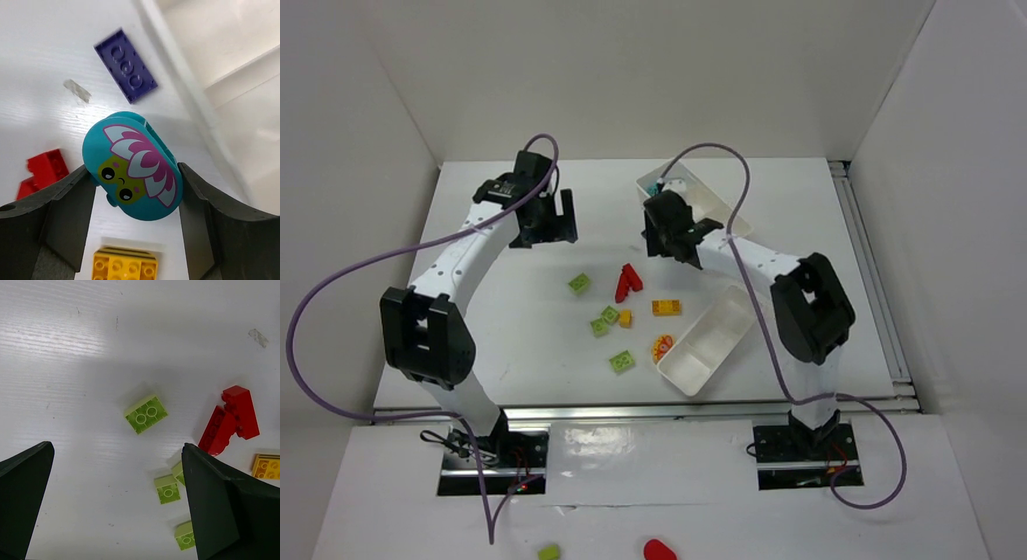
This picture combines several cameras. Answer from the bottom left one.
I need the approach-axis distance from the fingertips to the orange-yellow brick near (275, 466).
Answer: 7.5 centimeters
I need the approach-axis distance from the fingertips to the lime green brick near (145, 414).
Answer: 10.6 centimeters
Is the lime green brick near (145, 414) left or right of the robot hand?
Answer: Right
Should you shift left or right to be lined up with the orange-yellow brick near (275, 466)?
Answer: Right
